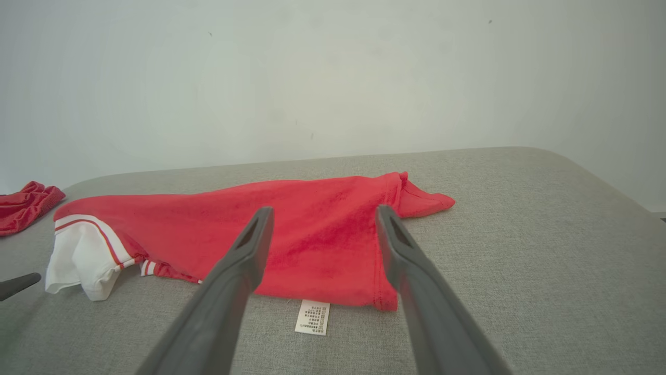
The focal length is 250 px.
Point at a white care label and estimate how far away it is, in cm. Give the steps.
Pixel: (313, 314)
Opposite edges: (298, 315), (327, 319)
Size in the image = √((327 - 298)² + (319 - 315)²) = 29 px
True size ≈ 2.5 cm
Depth = focal length · true size / size in the image = 250 · 2.5 / 29 = 21.6 cm
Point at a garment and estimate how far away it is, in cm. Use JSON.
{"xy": [169, 232], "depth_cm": 27.4}
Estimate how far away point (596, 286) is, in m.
0.208
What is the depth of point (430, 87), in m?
0.554
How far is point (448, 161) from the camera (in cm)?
42.1
